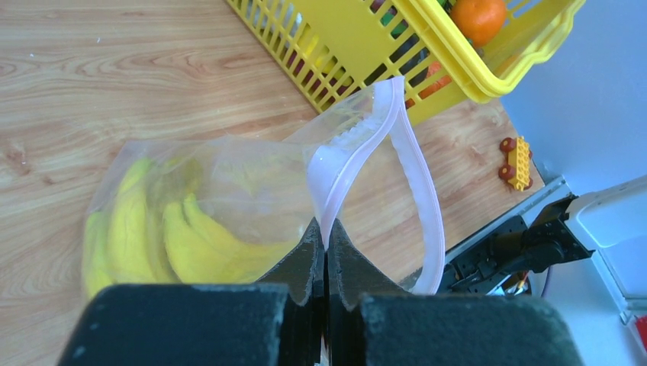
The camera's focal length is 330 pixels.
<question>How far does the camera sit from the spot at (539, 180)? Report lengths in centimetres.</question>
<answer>67.0cm</answer>
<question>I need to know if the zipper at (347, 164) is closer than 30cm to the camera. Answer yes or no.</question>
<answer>yes</answer>
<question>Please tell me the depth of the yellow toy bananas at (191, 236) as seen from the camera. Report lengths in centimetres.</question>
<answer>32.1cm</answer>
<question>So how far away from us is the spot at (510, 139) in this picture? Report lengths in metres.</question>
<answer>0.633m</answer>
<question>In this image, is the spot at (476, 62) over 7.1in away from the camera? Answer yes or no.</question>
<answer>yes</answer>
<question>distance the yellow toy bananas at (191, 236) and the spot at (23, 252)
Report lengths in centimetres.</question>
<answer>13.9cm</answer>
